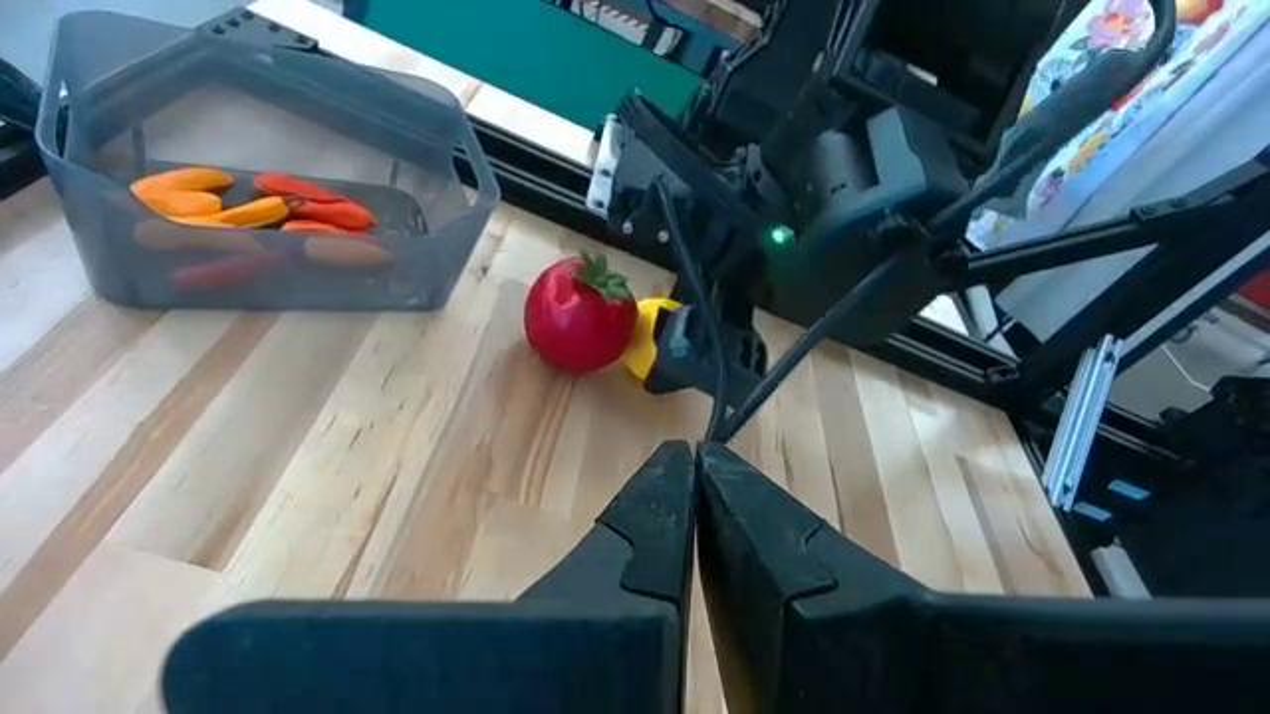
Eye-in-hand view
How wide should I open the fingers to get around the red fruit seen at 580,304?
6.7 cm.
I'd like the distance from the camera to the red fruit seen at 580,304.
36.9 cm.
